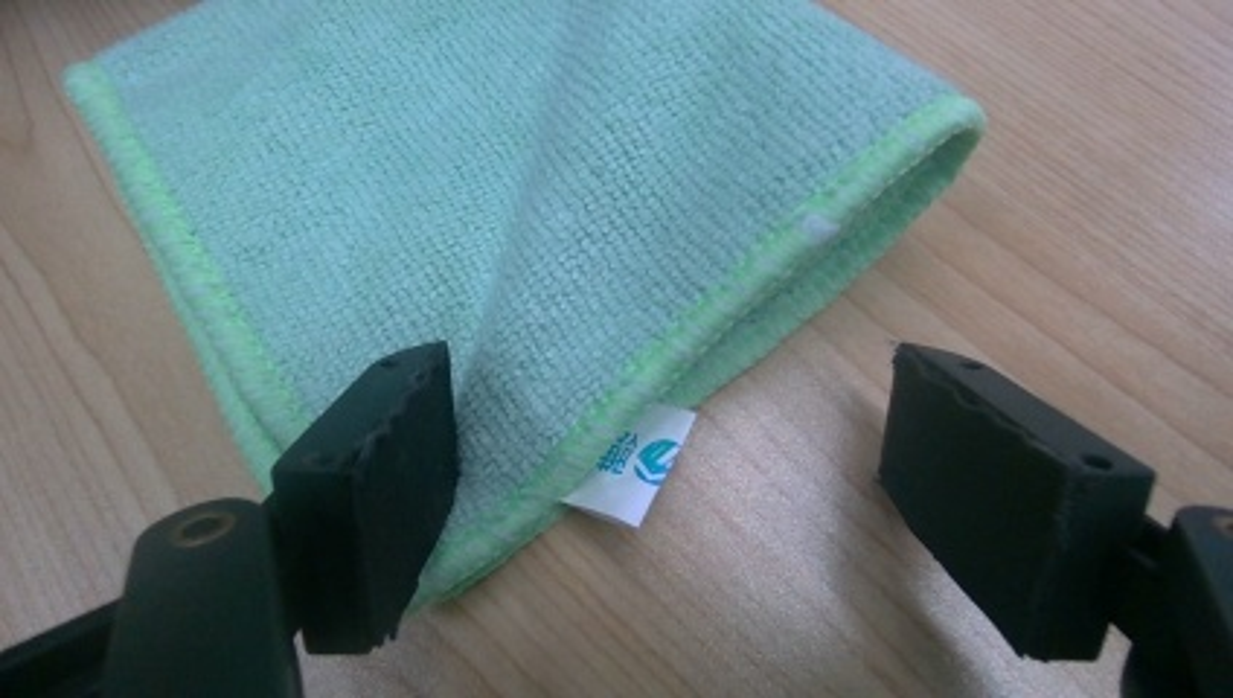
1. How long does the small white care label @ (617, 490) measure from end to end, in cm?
Around 2.1 centimetres.
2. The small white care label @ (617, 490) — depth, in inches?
Around 3.7 inches.
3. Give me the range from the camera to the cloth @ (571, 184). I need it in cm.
Around 10.3 centimetres.
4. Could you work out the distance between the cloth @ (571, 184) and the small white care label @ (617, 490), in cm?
Around 4.9 centimetres.
